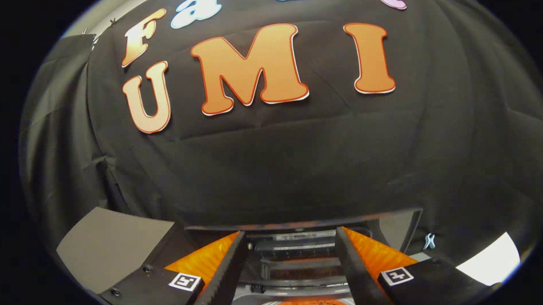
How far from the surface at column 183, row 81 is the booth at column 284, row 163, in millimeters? 531mm or so.
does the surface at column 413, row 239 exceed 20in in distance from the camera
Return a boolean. true
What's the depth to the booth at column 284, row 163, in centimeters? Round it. About 67cm.
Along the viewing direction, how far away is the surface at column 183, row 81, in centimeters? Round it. That's 59cm.
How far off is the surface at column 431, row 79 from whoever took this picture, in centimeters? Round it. Maybe 47cm.
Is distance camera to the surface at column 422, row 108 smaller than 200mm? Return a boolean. false
